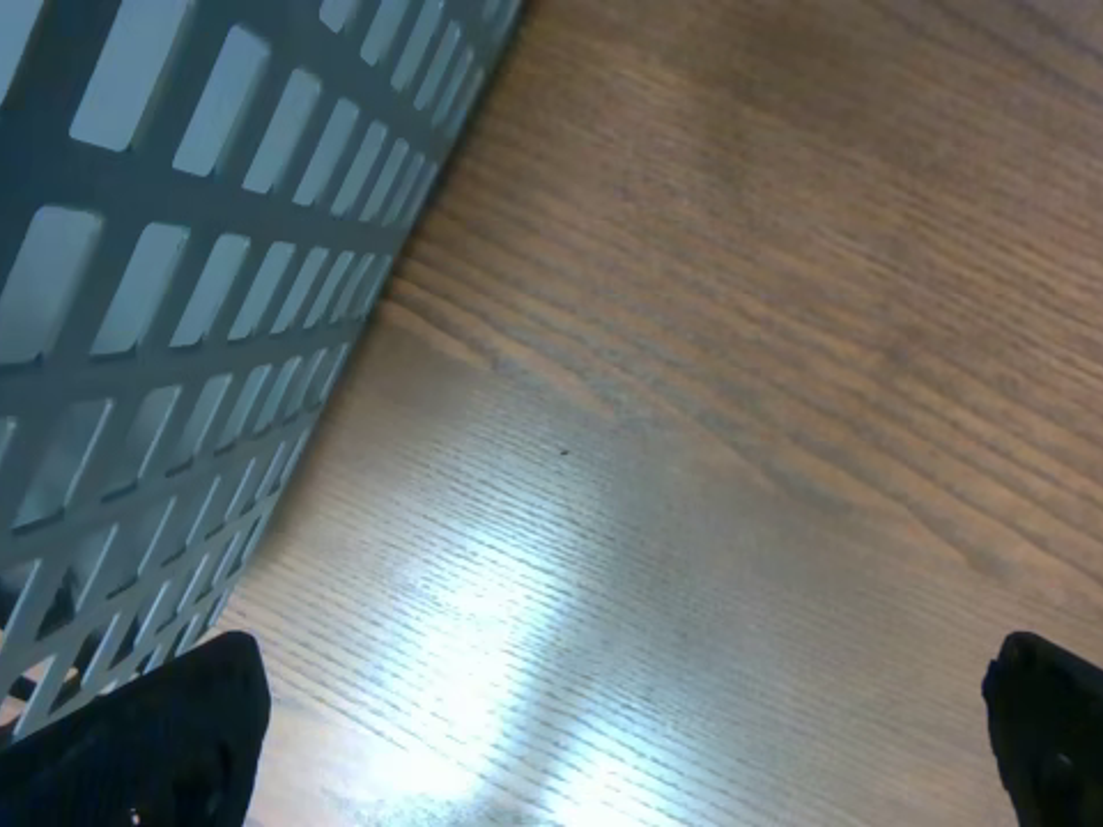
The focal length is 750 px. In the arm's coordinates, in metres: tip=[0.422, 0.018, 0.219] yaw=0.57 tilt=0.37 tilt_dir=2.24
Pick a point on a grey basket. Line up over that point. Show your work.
Grey basket: pixel (162, 159)
Spot straight below the gripper: (637, 447)
Gap right in the picture ≈ -0.077 m
Gap up in the picture ≈ 0.073 m
Picture right, in the arm's axes = (cos(yaw), sin(yaw)) = (cos(0.57), sin(0.57)) = (0.842, 0.540)
Picture up, in the arm's axes = (-sin(yaw), cos(yaw)) = (-0.540, 0.842)
Move = gap right * picture right + gap up * picture up = -0.077 * (0.842, 0.540) + 0.073 * (-0.540, 0.842) = (-0.104, 0.020) m
New position = tip + move = (0.422, 0.018) + (-0.104, 0.020) = (0.318, 0.038) m
Length of the move = sqrt((-0.104)^2 + 0.020^2) = 0.106 m
Lined up already (within 0.02 m)? 0.106 >= 0.02, so no
